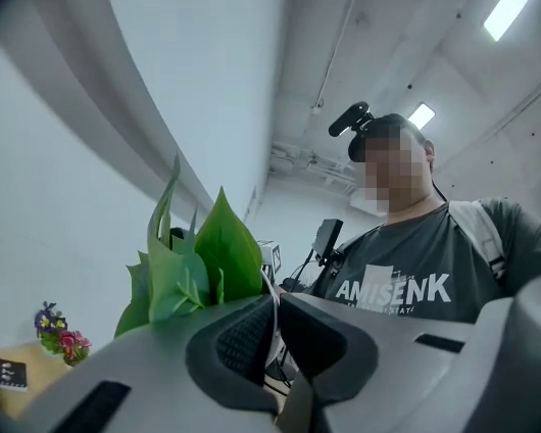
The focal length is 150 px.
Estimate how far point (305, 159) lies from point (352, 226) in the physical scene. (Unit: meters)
~1.58 m.
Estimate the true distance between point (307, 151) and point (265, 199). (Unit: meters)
~1.15 m.
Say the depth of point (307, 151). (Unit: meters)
~2.41 m.
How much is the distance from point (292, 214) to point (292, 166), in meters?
~0.90 m.
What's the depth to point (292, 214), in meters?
~2.85 m.
